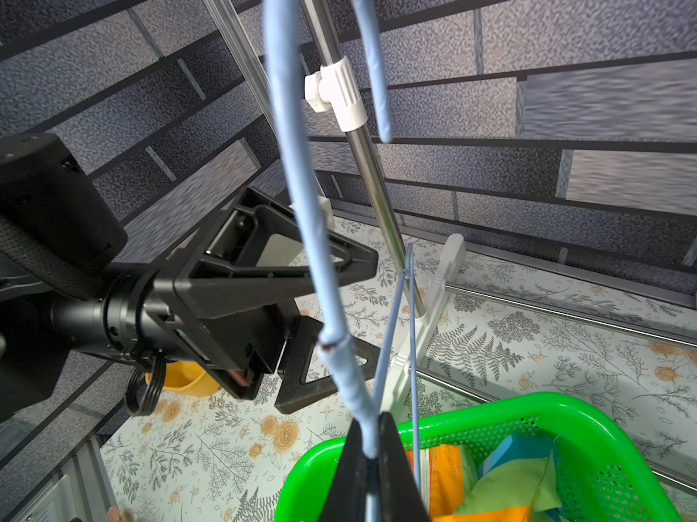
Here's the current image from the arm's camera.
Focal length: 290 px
depth to point column 648, row 409: 33.4 cm.
point-to-point distance point column 598, row 48–point column 275, row 479: 68.1 cm.
point column 587, row 347 depth from viewpoint: 40.0 cm.
distance point column 186, row 51 to point column 587, row 347: 85.5 cm.
camera depth of point column 272, row 463: 47.3 cm.
point column 160, row 175 range from camera: 62.3 cm.
